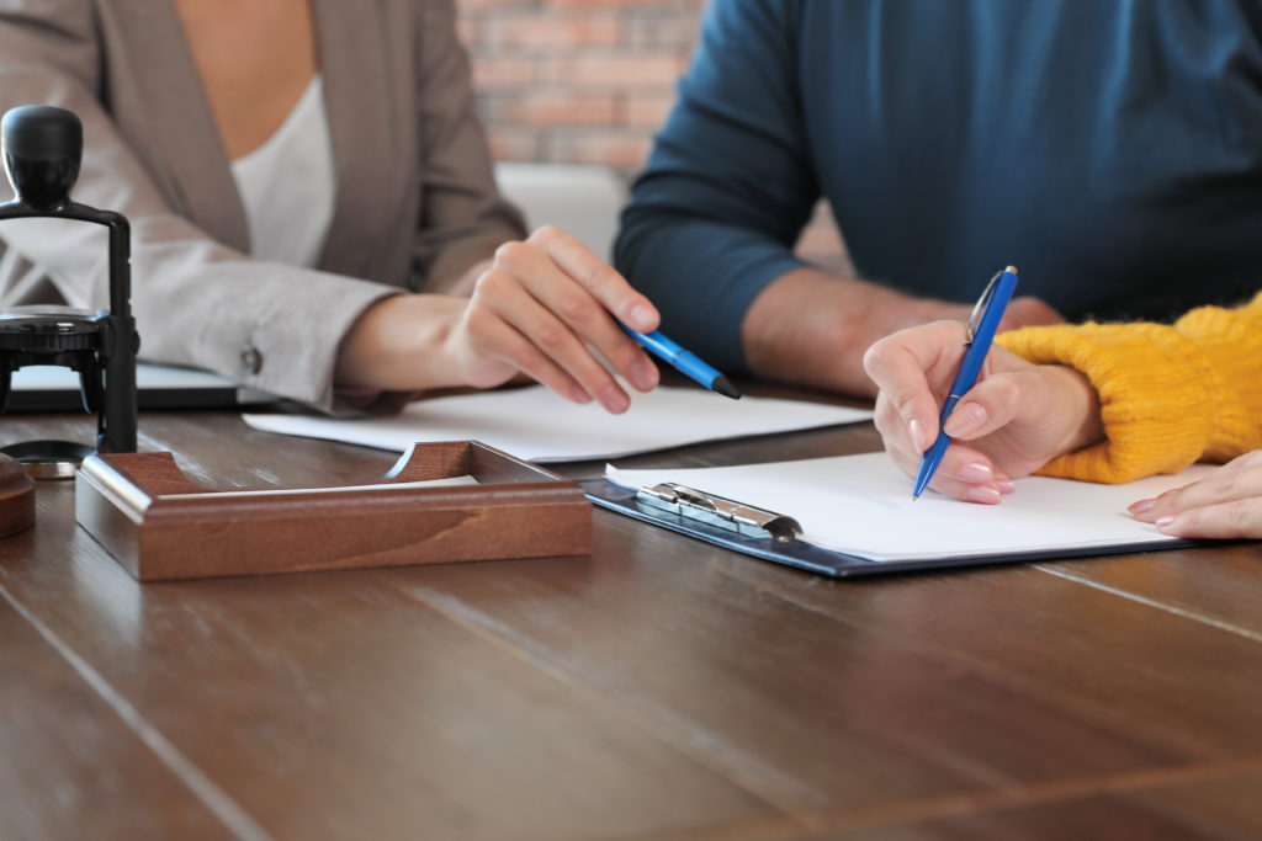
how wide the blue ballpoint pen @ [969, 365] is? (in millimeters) 11 mm
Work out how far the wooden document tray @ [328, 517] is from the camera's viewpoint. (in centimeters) 95.0 cm
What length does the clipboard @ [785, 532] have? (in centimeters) 30.8 cm
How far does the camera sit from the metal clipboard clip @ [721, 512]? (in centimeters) 104.2 cm
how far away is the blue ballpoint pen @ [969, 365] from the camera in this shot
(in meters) 1.130 m
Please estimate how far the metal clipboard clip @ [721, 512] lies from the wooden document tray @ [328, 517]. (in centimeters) 20.9 cm
